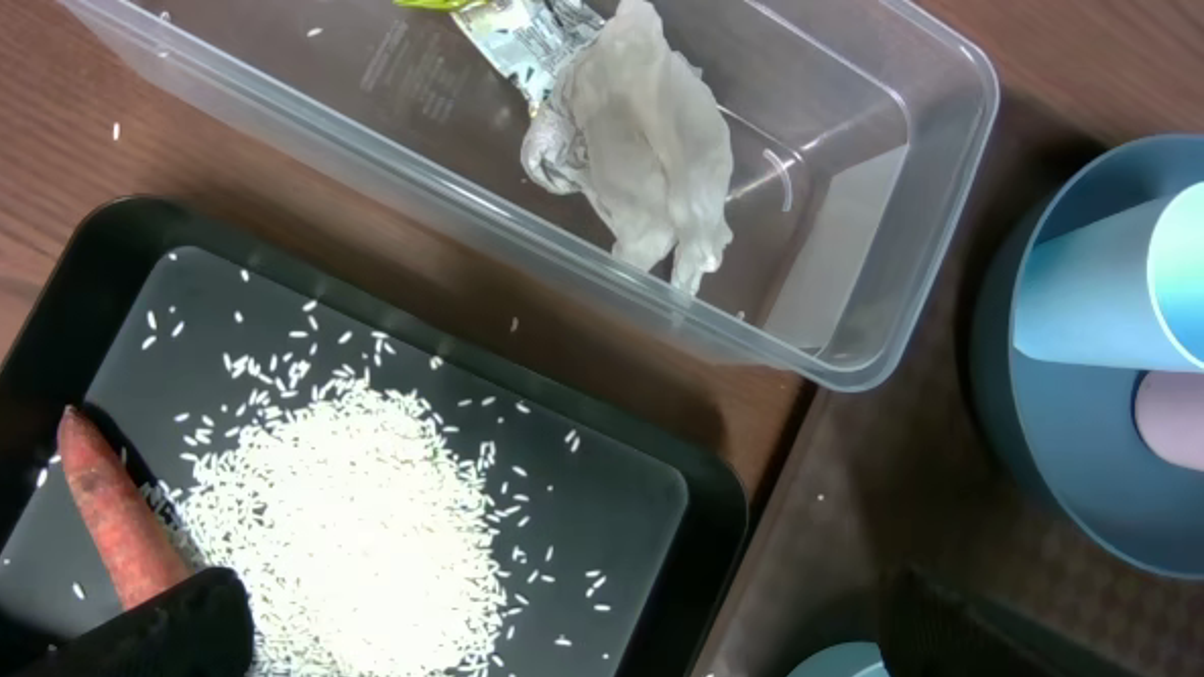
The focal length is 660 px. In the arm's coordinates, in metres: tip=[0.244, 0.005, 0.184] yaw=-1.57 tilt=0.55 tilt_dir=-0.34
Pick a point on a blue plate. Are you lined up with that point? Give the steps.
Blue plate: at (1052, 405)
Going straight down, the gripper lands at: (465, 469)
Gap right in the picture ≈ 0.296 m
Gap up in the picture ≈ 0.031 m
Picture right, in the arm's axes = (cos(yaw), sin(yaw)) = (cos(-1.57), sin(-1.57)) = (0.001, -1.000)
Picture up, in the arm's axes = (-sin(yaw), cos(yaw)) = (1.000, 0.001)
Move = gap right × picture right + gap up × picture up = 0.296 × (0.001, -1.000) + 0.031 × (1.000, 0.001) = (0.031, -0.296) m
New position = tip + move = (0.244, 0.005) + (0.031, -0.296) = (0.275, -0.291) m
Length of the move = √(0.031² + (-0.296)²) = 0.298 m
Lined up (within 0.02 m)? 0.298 ≥ 0.02, so no
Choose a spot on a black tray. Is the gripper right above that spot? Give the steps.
Black tray: at (641, 517)
Going straight down, the gripper lands at: (465, 469)
Gap right in the picture ≈ 0.079 m
Gap up in the picture ≈ -0.021 m
Picture right, in the arm's axes = (cos(yaw), sin(yaw)) = (cos(-1.57), sin(-1.57)) = (0.001, -1.000)
Picture up, in the arm's axes = (-sin(yaw), cos(yaw)) = (1.000, 0.001)
Move = gap right × picture right + gap up × picture up = 0.079 × (0.001, -1.000) + (-0.021) × (1.000, 0.001) = (-0.021, -0.079) m
New position = tip + move = (0.244, 0.005) + (-0.021, -0.079) = (0.223, -0.074) m
Length of the move = √((-0.021)² + (-0.079)²) = 0.082 m
Lined up (within 0.02 m)? 0.082 ≥ 0.02, so no
